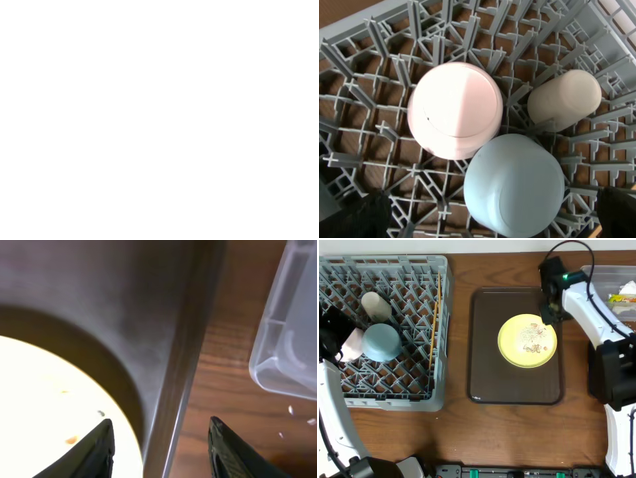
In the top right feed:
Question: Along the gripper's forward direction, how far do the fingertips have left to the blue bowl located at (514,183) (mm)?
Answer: 111

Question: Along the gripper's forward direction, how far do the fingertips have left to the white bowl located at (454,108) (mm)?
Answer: 157

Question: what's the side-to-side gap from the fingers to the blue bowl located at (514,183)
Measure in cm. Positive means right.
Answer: 2.5

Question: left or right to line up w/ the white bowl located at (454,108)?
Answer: left

